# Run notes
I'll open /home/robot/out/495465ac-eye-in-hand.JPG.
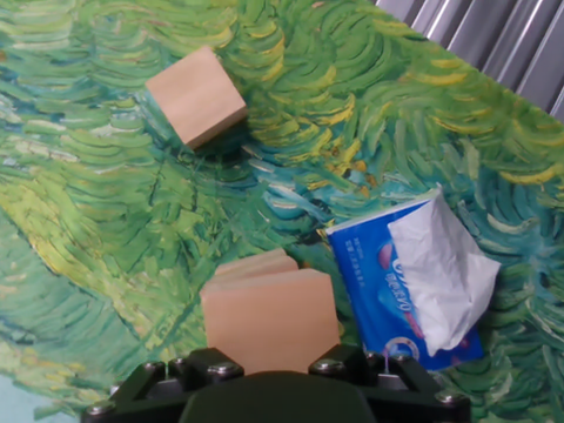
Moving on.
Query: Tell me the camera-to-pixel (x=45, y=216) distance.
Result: about 18.8 in
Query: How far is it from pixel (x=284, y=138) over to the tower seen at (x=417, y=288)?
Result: about 7.1 in
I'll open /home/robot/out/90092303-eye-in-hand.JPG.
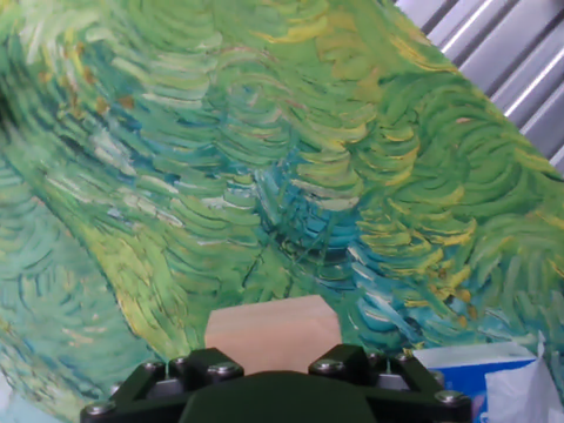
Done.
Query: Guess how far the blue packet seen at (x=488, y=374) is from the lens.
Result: about 17.1 in
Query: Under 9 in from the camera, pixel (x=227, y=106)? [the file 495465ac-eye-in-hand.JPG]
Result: no
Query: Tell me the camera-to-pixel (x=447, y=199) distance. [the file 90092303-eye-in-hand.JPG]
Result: about 18.6 in
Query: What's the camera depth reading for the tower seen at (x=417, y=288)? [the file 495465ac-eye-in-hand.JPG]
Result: about 17.6 in
